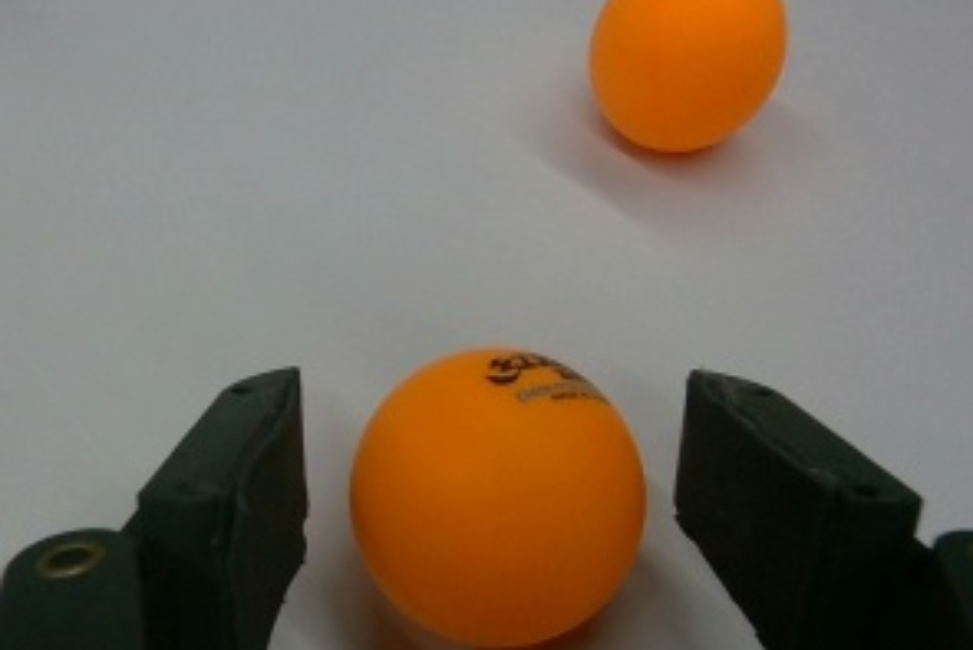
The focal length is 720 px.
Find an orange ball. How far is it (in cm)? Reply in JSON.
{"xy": [690, 37], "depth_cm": 13.7}
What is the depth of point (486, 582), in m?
0.084
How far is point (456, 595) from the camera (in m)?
0.086
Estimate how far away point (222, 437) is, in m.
0.077
